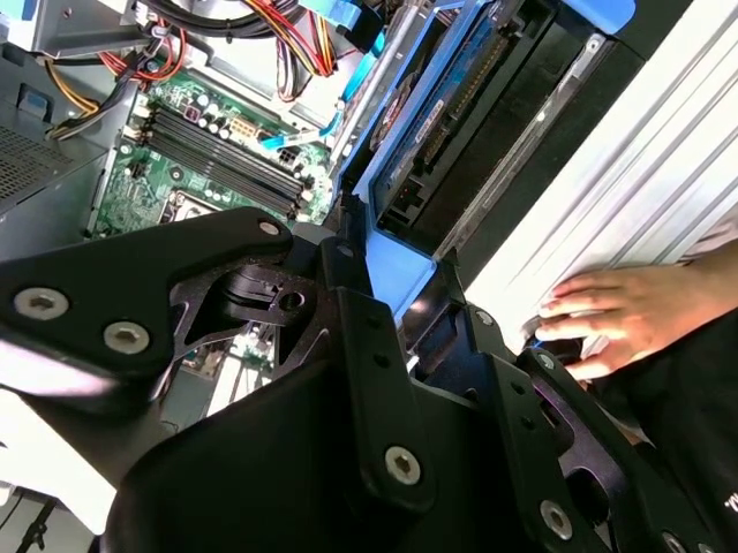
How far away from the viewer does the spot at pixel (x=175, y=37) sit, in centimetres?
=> Depth: 34.0 cm.
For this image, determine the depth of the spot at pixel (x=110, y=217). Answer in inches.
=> I'd say 16.2 in.
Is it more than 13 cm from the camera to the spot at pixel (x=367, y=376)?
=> No
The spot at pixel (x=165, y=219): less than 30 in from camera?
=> Yes
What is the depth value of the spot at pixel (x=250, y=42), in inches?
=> 13.8 in.
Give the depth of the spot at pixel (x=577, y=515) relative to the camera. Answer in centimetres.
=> The spot at pixel (x=577, y=515) sits about 7.0 cm away.
